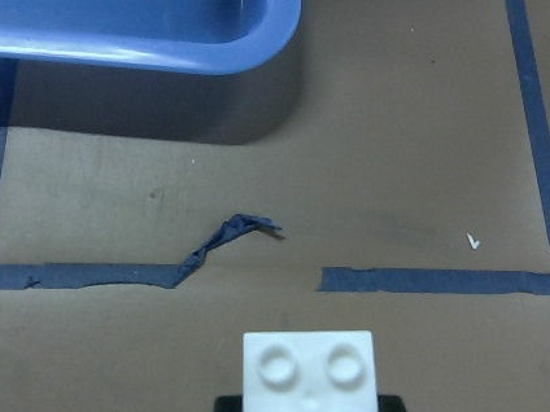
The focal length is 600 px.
At what distance from the camera does the spot at (297, 284) appear in metres? Digits only.
0.242
Work out how far the spot at (415, 12) is from the camera's viewpoint. Report lengths in metres. Digits only.
0.298
distance camera the spot at (33, 228)
Report lengths in metres. Digits only.
0.238
